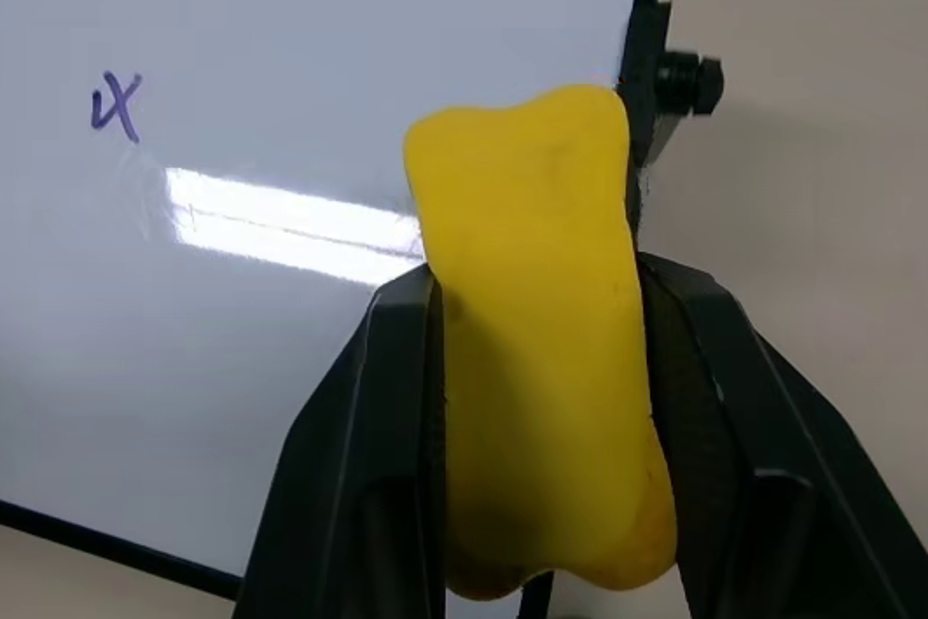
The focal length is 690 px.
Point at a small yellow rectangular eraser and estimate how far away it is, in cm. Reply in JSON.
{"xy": [539, 329], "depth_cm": 8.7}
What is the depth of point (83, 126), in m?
0.167
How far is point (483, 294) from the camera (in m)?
0.090
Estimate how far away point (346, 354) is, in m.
0.076
